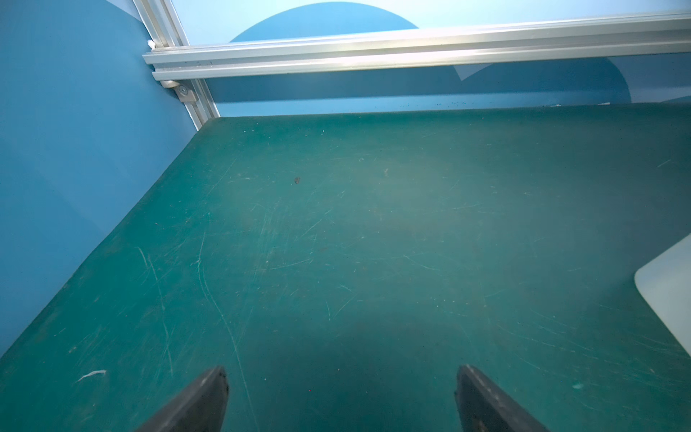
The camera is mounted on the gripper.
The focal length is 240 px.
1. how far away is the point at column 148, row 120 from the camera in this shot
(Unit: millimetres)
~326 millimetres
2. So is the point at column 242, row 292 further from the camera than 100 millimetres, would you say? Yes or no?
yes
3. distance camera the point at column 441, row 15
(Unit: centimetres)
~30.3 centimetres
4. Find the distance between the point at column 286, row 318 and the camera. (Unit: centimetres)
~17.6 centimetres
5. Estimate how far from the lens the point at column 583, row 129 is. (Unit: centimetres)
~28.8 centimetres
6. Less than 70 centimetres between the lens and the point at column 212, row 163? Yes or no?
yes
